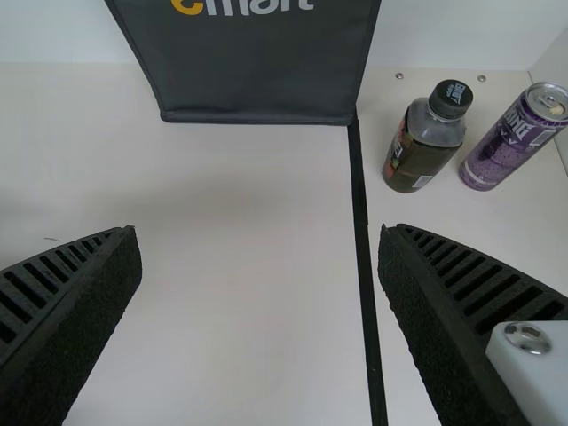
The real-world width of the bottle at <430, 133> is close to 3 in.
